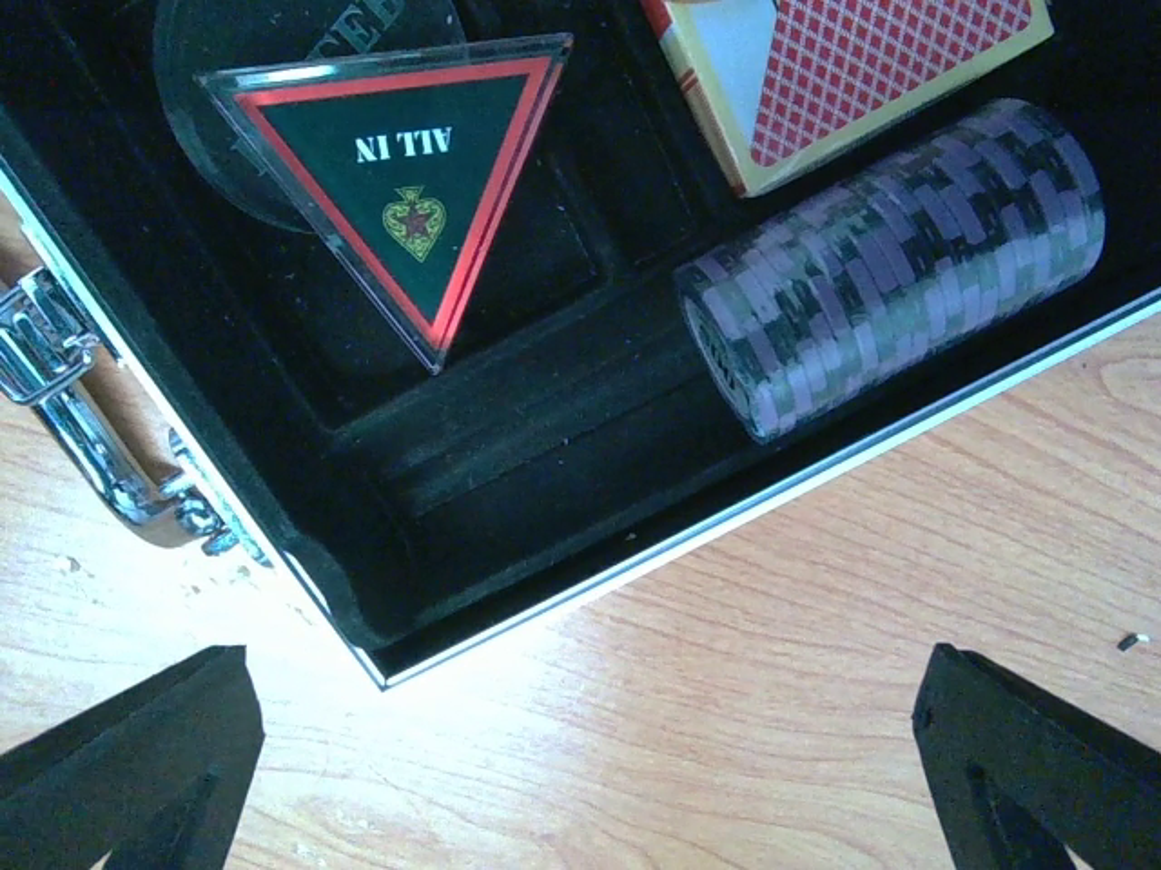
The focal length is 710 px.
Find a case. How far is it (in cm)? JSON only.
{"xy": [481, 497], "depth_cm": 17.1}
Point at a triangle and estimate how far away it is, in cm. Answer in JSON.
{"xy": [396, 149], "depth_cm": 13.9}
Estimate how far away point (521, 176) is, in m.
0.148
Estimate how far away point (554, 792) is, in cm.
20.4
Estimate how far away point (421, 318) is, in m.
0.147
